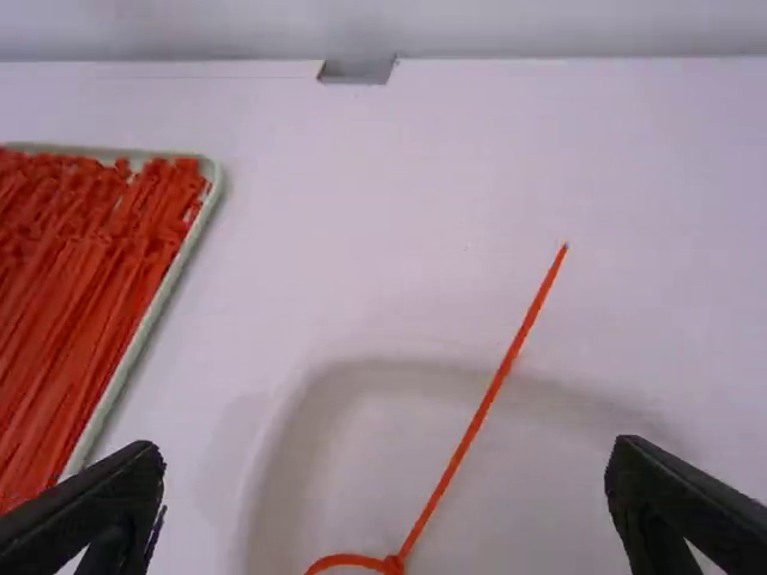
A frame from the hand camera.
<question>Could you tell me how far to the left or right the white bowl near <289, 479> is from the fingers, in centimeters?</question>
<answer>4.7 centimeters to the left</answer>
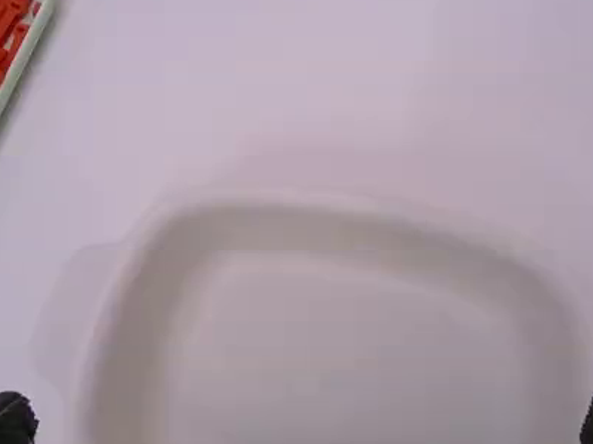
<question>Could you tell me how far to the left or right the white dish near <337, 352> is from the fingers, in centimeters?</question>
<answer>1.1 centimeters to the right</answer>
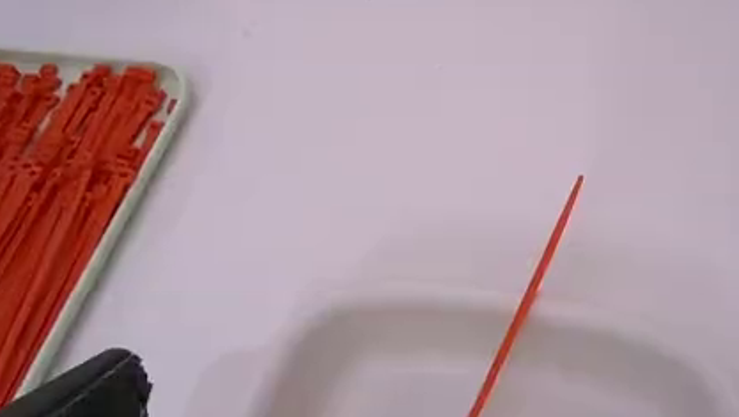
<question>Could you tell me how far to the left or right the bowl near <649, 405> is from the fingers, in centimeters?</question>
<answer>7.1 centimeters to the right</answer>
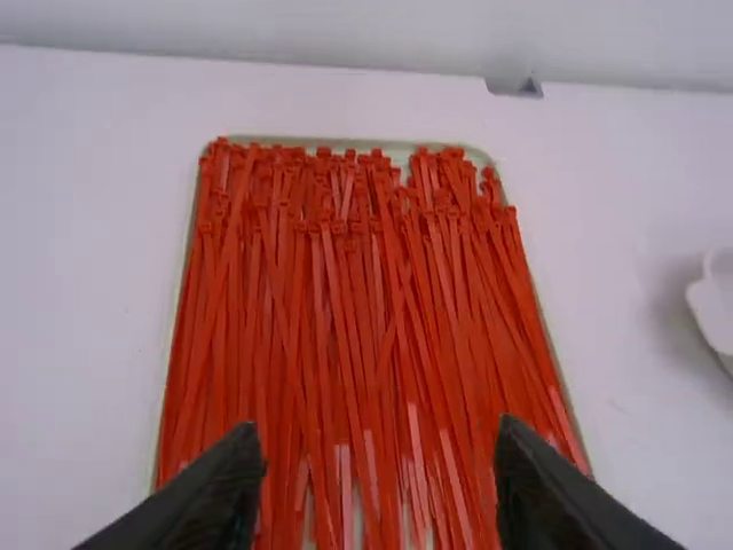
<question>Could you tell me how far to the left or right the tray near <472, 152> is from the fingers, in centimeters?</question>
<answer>9.0 centimeters to the right</answer>
